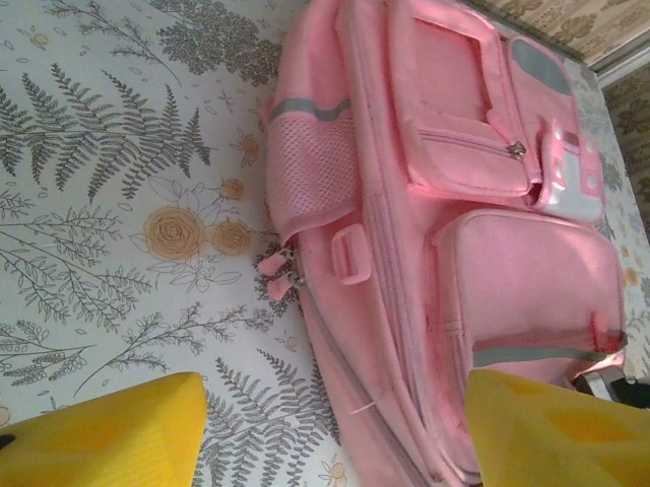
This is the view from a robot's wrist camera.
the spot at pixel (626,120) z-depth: 29.8 inches.
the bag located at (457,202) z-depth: 10.3 inches.
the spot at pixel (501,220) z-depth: 10.4 inches.
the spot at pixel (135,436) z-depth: 2.5 inches.
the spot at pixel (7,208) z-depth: 9.2 inches.
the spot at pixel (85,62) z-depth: 11.0 inches.
